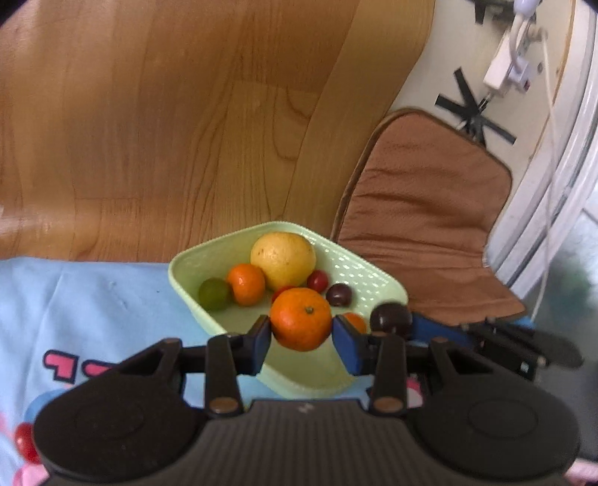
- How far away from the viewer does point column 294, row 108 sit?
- Maybe 25.8 cm.
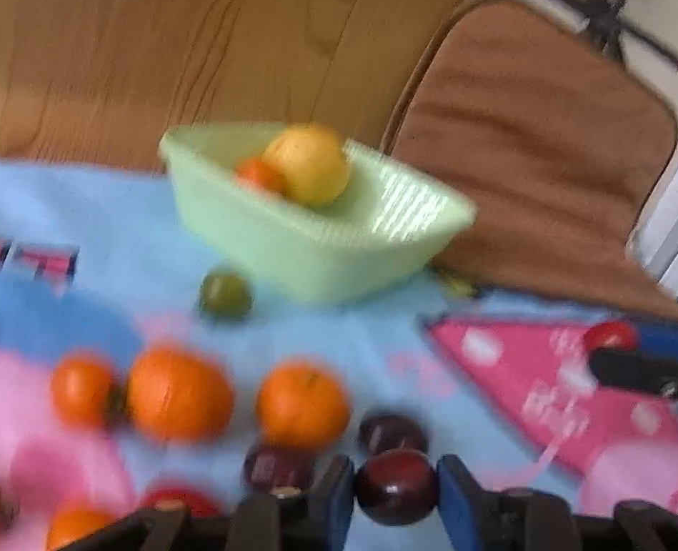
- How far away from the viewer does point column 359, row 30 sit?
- Maybe 41.9 cm.
